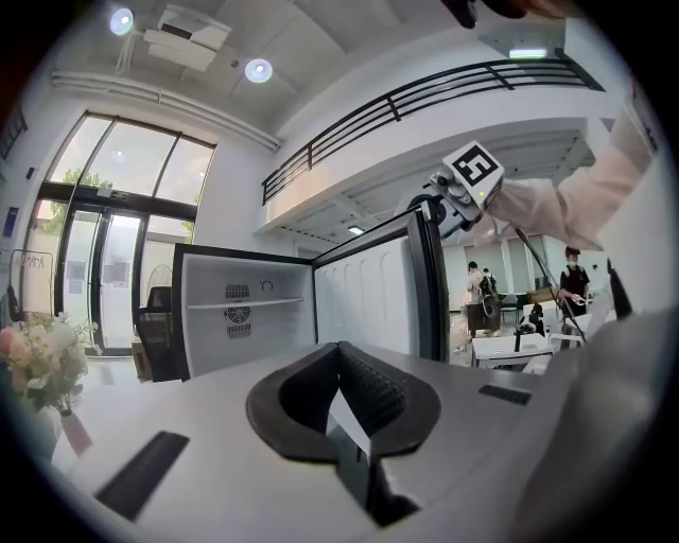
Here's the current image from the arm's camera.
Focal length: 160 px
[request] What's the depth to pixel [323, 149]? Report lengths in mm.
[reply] Approximately 2256 mm
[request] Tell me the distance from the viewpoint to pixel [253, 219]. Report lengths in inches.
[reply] Approximately 130.0 in
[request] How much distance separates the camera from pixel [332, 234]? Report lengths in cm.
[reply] Approximately 445.1 cm
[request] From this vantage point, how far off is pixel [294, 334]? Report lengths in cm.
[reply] Approximately 59.6 cm
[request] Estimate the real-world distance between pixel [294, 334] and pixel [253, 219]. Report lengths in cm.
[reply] Approximately 348.4 cm
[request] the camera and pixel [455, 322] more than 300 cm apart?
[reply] Yes
